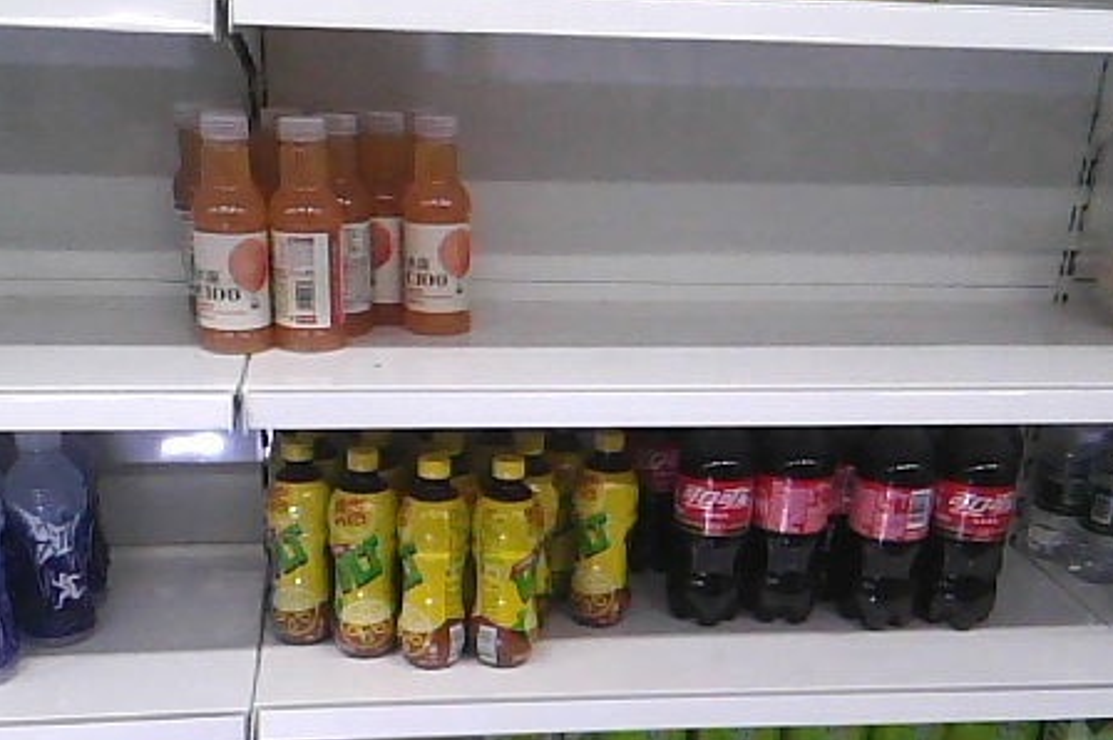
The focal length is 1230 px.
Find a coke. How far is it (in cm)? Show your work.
Position in the image: (714, 500)
Opposite edges: (674, 523), (745, 529)
Apparent size = √((745 - 674)² + (529 - 523)²) = 71 px
Physical size ≈ 7.1 cm
Distance = focal length × physical size / apparent size = 1230 × 7.1 / 71 = 123.0 cm
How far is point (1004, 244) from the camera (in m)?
1.36
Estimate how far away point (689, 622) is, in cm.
127.7
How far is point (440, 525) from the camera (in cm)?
111.8
